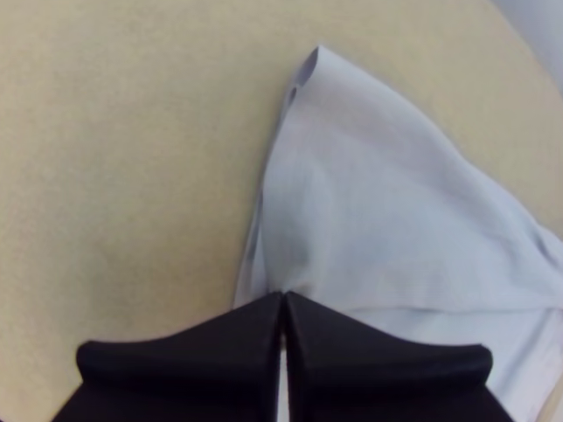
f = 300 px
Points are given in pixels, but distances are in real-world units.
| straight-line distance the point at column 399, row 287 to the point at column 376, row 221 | 4 cm |
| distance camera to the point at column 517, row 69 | 24 cm |
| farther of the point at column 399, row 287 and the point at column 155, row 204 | the point at column 399, row 287 |
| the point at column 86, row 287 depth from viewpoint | 11 cm |
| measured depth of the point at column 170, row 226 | 13 cm |
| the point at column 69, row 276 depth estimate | 11 cm |
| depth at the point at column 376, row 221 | 16 cm |
